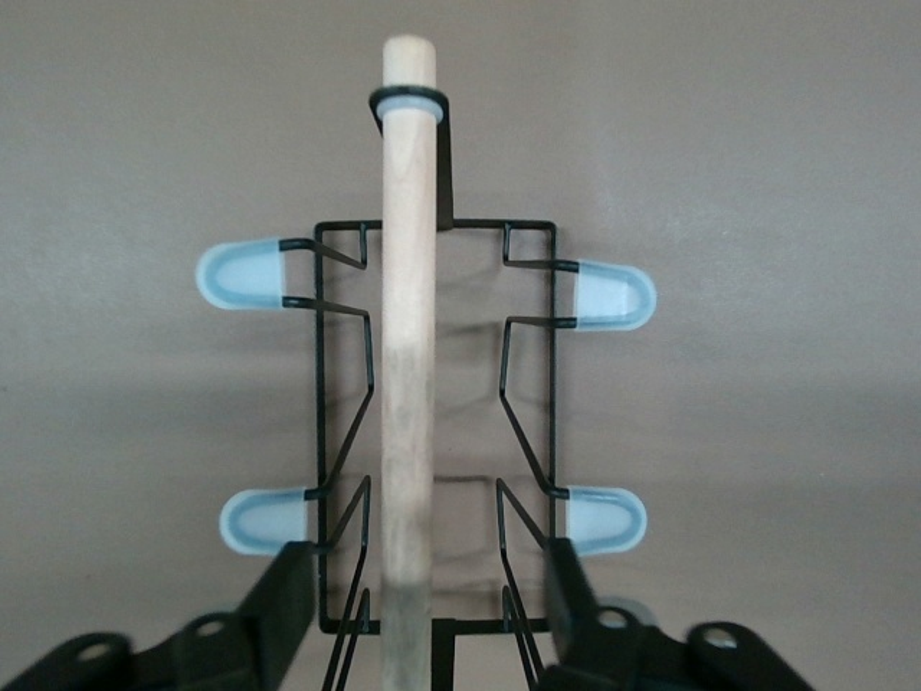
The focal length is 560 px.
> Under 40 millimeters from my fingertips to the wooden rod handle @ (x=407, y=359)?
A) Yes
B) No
B) No
